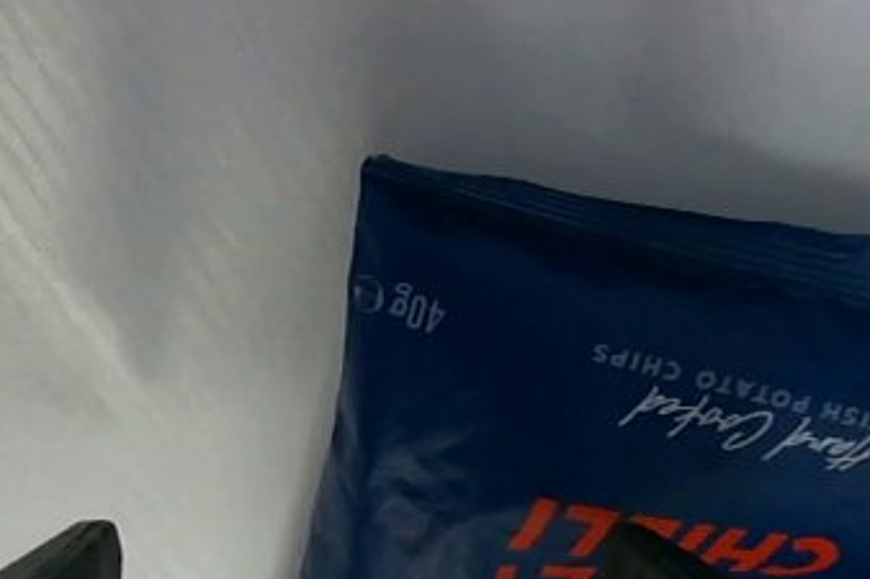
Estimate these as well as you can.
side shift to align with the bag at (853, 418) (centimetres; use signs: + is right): 7.2
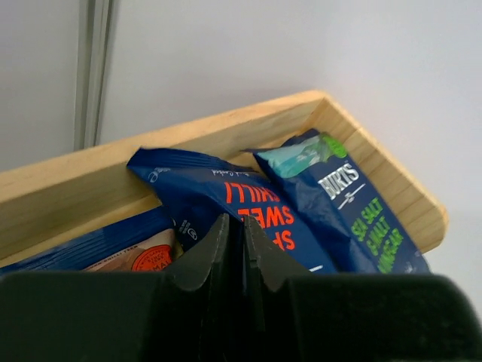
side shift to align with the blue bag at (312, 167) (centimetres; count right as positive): 5.8
